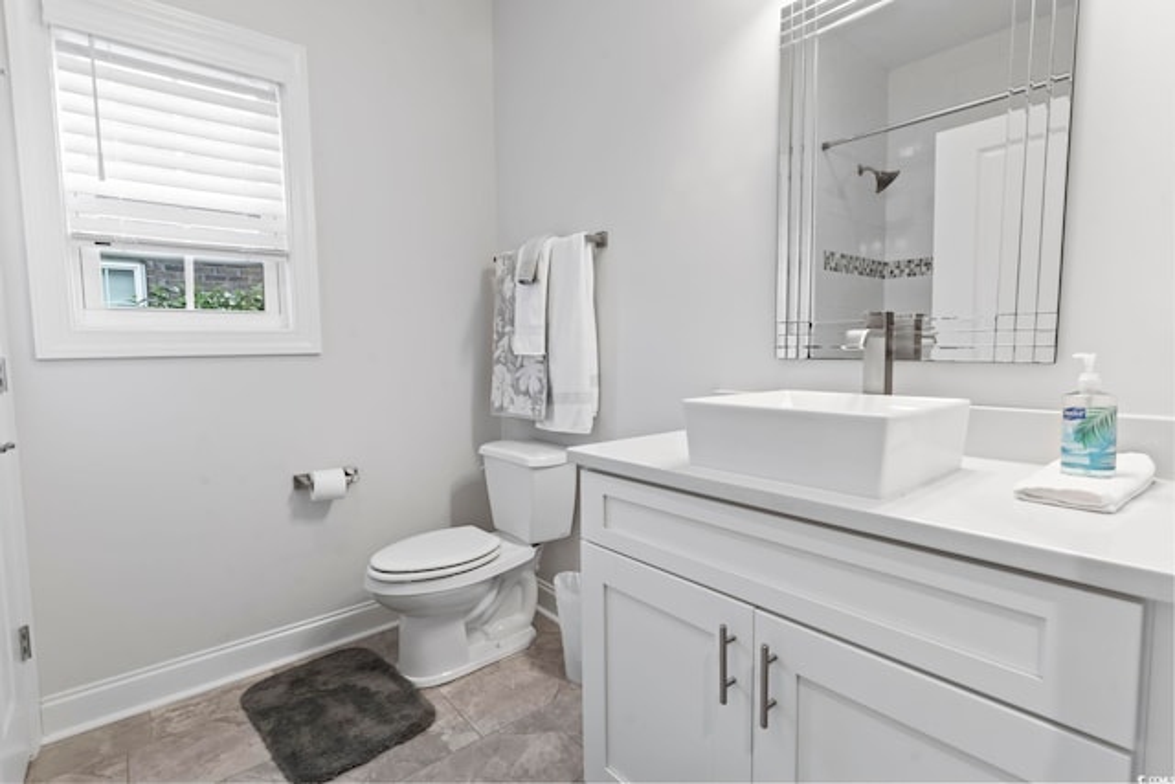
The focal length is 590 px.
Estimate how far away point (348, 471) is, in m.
2.051
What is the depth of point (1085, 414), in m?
0.897
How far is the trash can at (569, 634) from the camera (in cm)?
189.4
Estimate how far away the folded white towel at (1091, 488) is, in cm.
83.4
